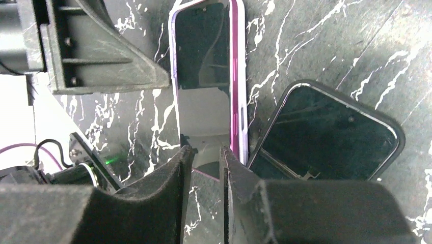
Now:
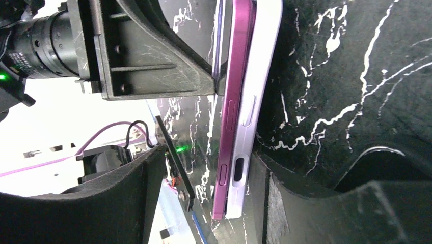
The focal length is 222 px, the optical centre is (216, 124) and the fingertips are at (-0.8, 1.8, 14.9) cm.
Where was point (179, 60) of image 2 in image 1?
[134, 56]
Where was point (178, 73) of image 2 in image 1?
[134, 68]
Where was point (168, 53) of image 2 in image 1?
[124, 48]
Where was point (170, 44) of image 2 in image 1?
[126, 41]
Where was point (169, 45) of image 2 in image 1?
[125, 41]
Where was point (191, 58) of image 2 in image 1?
[145, 55]
